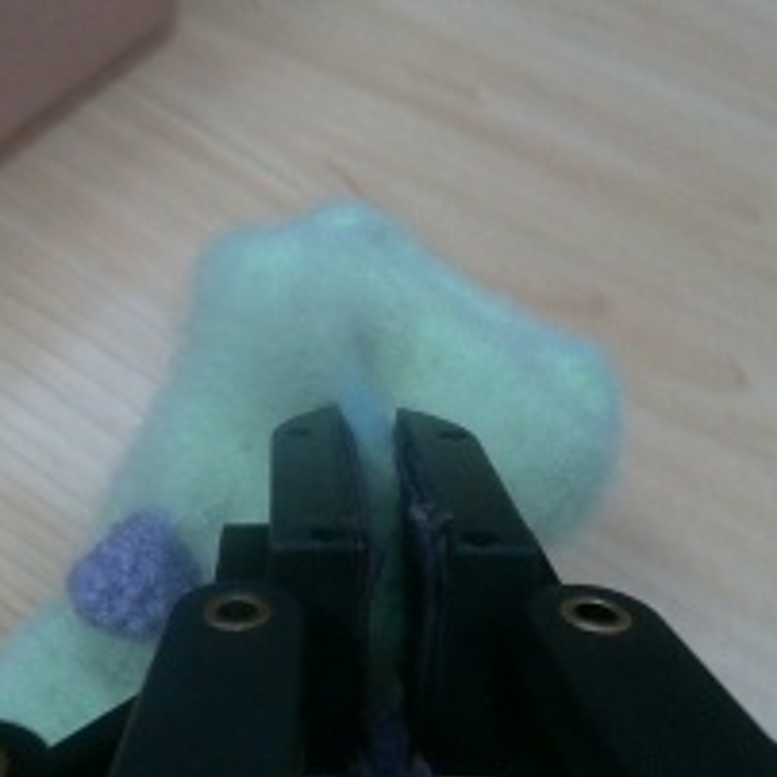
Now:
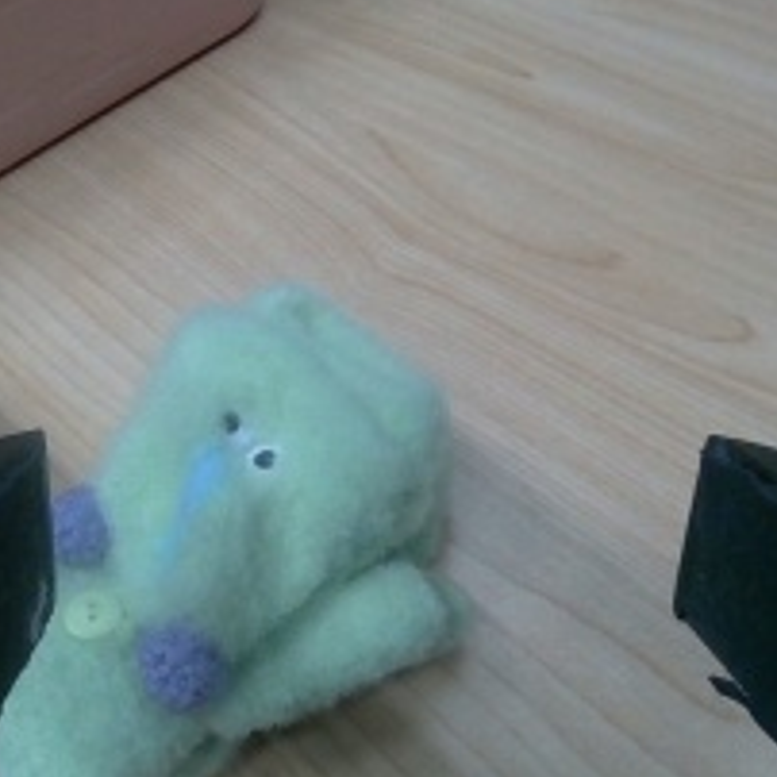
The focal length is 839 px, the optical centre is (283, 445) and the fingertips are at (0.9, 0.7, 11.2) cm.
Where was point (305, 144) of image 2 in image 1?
[261, 178]
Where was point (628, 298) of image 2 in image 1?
[625, 346]
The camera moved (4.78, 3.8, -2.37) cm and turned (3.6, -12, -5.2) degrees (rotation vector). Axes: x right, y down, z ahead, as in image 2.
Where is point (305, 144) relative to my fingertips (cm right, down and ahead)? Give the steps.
In image 1: (261, 178)
Lens distortion: small
Corrected for the turn = (261, 178) rotated by (-3.6, 12, 5.2) degrees = (459, 238)
Disparity in x = 459 - 305 = 154 px
Pixels from centre = 459 - 283 = 176 px
Depth = (focal length · move right - pixels from centre · move ahead) / disparity = (839 · 4.78 - 176 · (-2.37)) / 154 = (4010.42 - (-417.12)) / 154 = 4427.54 / 154 = 28.8 cm
Right of the camera = (x - centre x) · depth / focal length = (305 - 283) · 28.8 / 839 = 0.8 cm
Down from the camera = (y - centre y) · depth / focal length = (144 - 445) · 28.8 / 839 = -10.3 cm
Offset = (right, down, depth) - fingertips = (0.8, -10.3, 28.8) - (0.9, 0.7, 11.2) = (-0.1, -11.0, 17.6) cm
Would closing now pinch that exact spot? no
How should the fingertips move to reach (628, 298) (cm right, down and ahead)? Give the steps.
In image 1: (625, 346)
Lens distortion: small
Corrected for the turn = (625, 346) rotated by (-3.6, 12, 5.2) degrees = (857, 434)
Disparity in x = 857 - 628 = 229 px
Pixels from centre = 857 - 283 = 574 px
Depth = (focal length · move right - pixels from centre · move ahead) / disparity = (839 · 4.78 - 574 · (-2.37)) / 229 = (4010.42 - (-1360.38)) / 229 = 5370.8 / 229 = 23.5 cm
Right of the camera = (x - centre x) · depth / focal length = (628 - 283) · 23.5 / 839 = 9.7 cm
Down from the camera = (y - centre y) · depth / focal length = (298 - 445) · 23.5 / 839 = -4.1 cm
Offset = (right, down, depth) - fingertips = (9.7, -4.1, 23.5) - (0.9, 0.7, 11.2) = (8.8, -4.8, 12.3) cm
Would closing now pinch that exact spot? no
